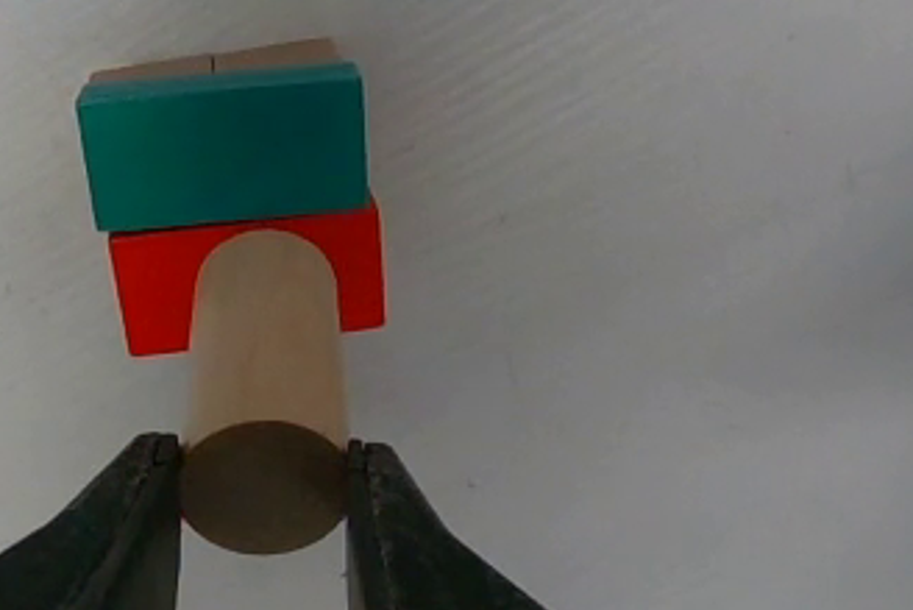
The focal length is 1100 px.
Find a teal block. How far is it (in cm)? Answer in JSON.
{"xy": [224, 149], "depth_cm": 19.3}
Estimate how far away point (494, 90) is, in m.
0.230
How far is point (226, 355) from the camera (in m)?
0.152
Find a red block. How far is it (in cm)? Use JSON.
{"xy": [154, 263], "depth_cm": 20.3}
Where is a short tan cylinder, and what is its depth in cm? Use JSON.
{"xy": [265, 435], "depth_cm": 13.8}
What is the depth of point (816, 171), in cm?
24.4
